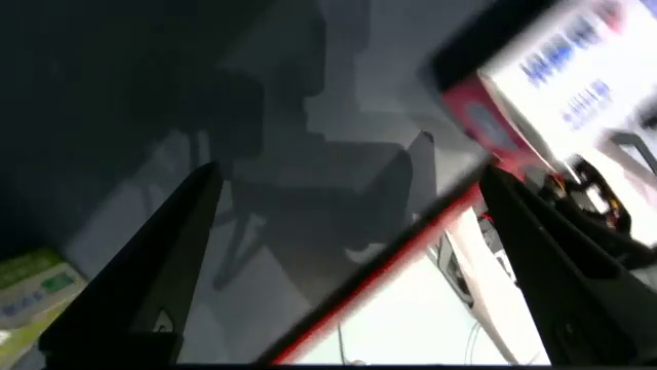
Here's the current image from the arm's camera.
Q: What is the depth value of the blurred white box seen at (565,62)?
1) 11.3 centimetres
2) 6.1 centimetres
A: 1
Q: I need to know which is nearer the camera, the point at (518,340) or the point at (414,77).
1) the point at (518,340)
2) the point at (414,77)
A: 2
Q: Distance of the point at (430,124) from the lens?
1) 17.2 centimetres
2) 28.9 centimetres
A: 1
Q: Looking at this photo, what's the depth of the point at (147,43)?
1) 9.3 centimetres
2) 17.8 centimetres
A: 2
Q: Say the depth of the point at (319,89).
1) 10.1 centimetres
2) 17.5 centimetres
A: 2
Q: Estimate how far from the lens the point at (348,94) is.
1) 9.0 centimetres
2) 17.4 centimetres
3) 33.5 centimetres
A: 2
